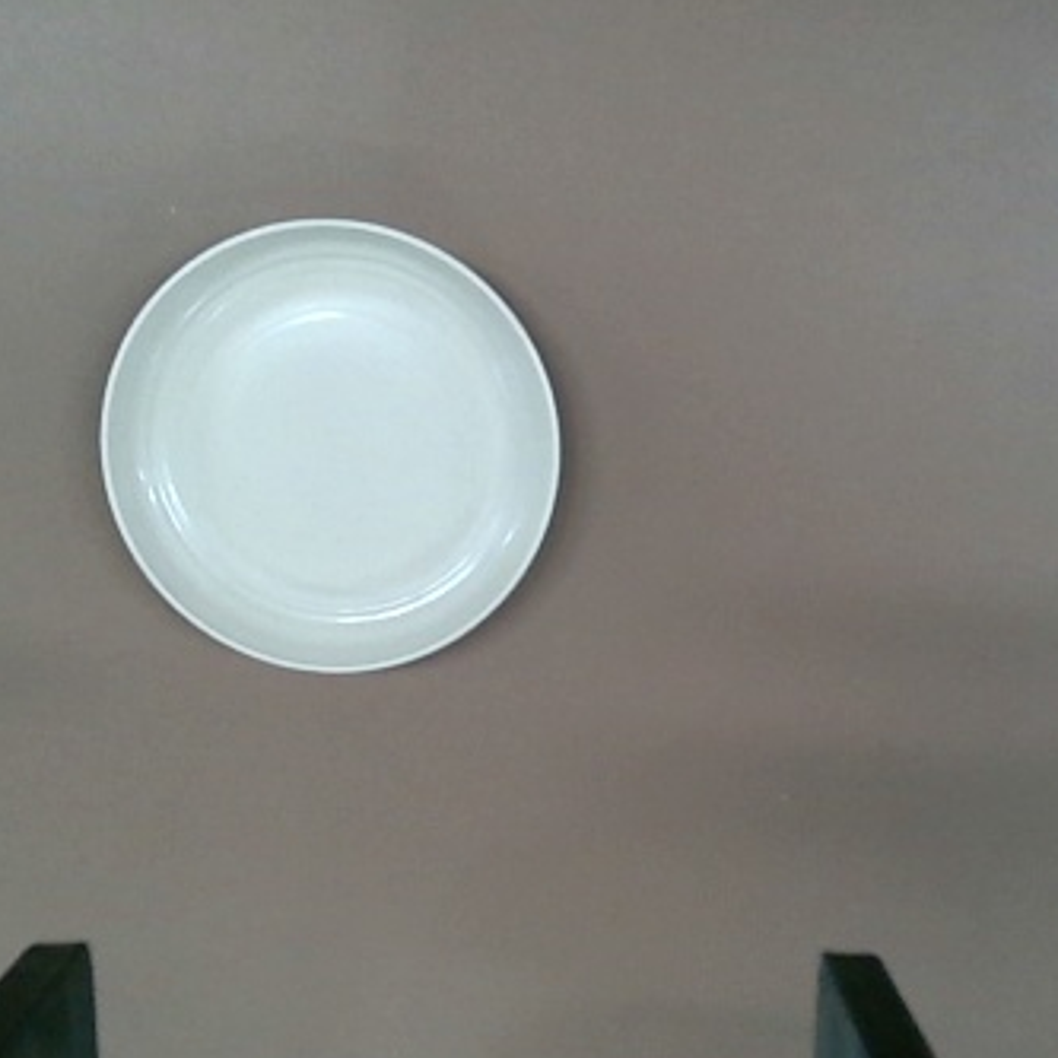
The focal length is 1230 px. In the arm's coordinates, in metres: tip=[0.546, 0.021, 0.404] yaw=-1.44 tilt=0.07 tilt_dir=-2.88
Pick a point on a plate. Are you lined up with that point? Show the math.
Plate: at (332, 430)
Spot straight below the gripper: (506, 502)
Error right in the picture ≈ -0.077 m
Error up in the picture ≈ 0.032 m
Picture right, in the arm's axes = (cos(yaw), sin(yaw)) = (cos(-1.44), sin(-1.44)) = (0.130, -0.991)
Picture up, in the arm's axes = (-sin(yaw), cos(yaw)) = (0.991, 0.130)
Move = error right × picture right + error up × picture up = -0.077 × (0.130, -0.991) + 0.032 × (0.991, 0.130) = (0.022, 0.080) m
Goal = tip + move = (0.546, 0.021) + (0.022, 0.080) = (0.568, 0.101) m
Length of the move = √(0.022² + 0.080²) = 0.083 m
Lined up (within 0.02 m)? 0.083 ≥ 0.02, so no
